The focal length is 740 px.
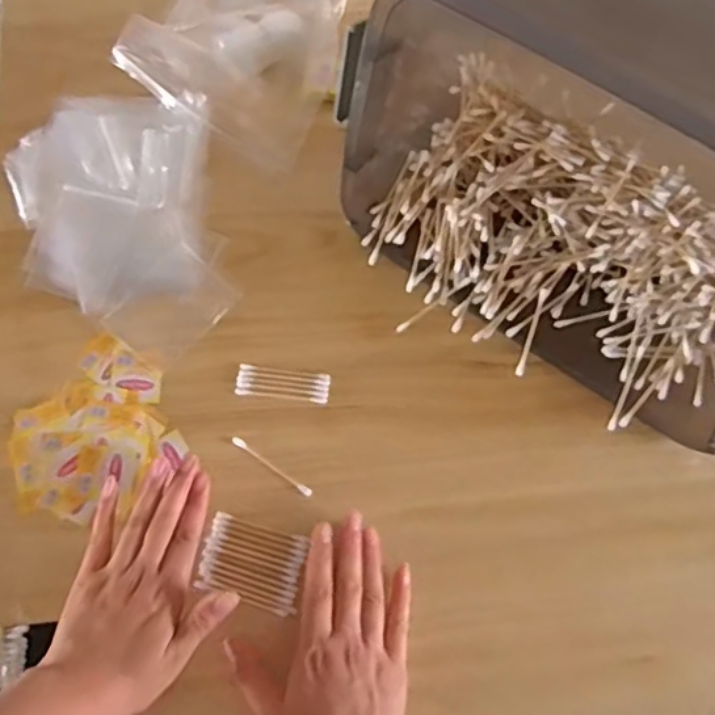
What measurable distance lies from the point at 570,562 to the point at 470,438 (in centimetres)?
11.6

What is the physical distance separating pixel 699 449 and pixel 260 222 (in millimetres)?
391

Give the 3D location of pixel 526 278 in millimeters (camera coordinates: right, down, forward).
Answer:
(137, -64, 611)

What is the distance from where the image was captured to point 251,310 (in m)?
0.603

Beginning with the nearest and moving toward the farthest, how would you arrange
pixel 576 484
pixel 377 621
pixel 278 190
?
pixel 377 621 → pixel 576 484 → pixel 278 190

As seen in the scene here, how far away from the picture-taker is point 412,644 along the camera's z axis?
0.533 meters

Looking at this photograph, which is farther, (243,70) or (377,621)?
(243,70)

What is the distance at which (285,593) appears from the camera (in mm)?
529

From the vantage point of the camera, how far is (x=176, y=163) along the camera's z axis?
0.618 metres

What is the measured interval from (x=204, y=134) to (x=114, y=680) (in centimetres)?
43.4

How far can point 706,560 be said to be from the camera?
0.551 m

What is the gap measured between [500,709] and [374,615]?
11.9cm

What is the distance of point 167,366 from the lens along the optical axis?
0.583m

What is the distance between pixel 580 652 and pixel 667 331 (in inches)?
10.05

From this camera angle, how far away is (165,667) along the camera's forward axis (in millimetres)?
467

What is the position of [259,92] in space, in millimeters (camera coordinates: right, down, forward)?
(-88, -236, 659)

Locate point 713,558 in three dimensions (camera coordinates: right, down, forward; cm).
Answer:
(25.8, 14.7, 55.1)

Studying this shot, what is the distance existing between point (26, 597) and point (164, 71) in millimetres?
443

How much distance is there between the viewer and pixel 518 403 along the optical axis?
1.929ft

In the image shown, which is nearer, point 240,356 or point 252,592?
point 252,592

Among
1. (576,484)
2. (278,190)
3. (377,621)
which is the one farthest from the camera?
(278,190)

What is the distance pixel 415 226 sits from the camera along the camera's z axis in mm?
620
